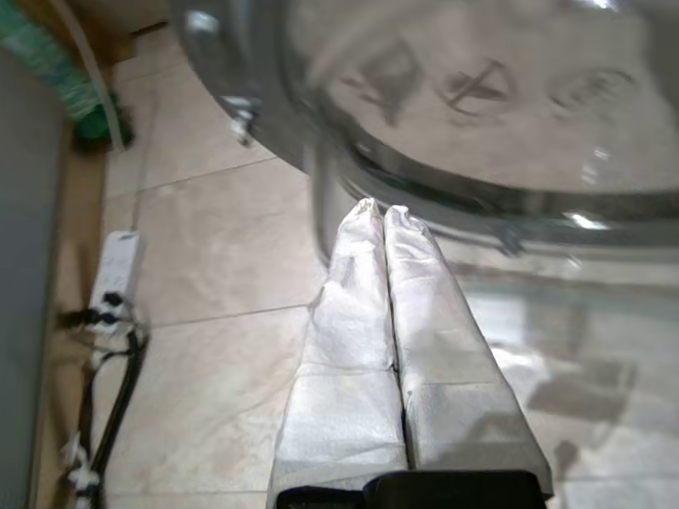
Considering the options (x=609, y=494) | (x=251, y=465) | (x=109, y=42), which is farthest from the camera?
(x=109, y=42)

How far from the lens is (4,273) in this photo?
107.8 cm

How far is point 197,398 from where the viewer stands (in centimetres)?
110.6

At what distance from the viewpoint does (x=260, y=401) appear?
41.23 inches

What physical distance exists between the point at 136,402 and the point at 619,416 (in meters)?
0.99

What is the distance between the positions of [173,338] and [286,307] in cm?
30.3

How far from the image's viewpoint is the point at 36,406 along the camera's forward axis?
1.09 meters

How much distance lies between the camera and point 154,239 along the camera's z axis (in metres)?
1.33

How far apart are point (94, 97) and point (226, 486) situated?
1.20 m

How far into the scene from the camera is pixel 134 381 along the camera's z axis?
3.867ft

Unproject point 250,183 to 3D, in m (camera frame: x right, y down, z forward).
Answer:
(-0.228, -0.180, 1.273)

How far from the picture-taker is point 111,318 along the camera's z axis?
1248 millimetres

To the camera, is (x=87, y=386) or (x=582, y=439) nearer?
(x=582, y=439)

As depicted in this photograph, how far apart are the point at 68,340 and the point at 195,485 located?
48.8 centimetres

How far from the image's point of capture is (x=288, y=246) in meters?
1.16

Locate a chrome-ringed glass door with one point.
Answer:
[497, 88]

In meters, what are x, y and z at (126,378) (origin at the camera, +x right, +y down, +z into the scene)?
(-0.507, 0.295, 1.174)

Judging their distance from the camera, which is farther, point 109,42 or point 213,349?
point 109,42
